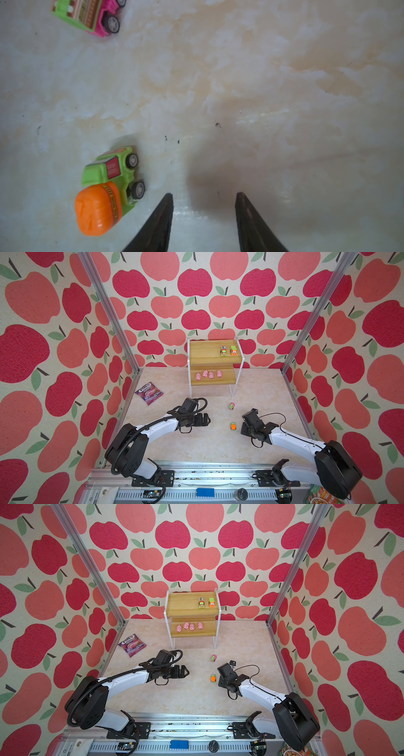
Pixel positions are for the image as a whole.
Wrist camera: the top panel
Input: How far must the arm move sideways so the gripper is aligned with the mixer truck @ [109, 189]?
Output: Left by 6.7 centimeters
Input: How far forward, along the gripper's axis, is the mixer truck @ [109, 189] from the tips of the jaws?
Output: 0.8 centimeters
